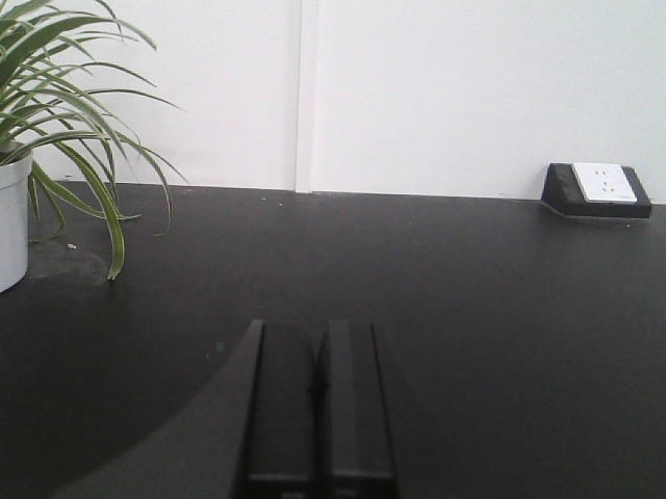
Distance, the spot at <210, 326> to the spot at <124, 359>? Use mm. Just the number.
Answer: 80
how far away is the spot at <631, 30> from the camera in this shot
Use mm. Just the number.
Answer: 835
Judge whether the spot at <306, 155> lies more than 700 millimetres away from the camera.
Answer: Yes.
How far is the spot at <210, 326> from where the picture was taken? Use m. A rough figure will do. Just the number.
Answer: 0.47
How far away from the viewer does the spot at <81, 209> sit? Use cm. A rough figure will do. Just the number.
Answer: 69
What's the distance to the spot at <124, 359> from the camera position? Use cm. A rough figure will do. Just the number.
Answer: 42
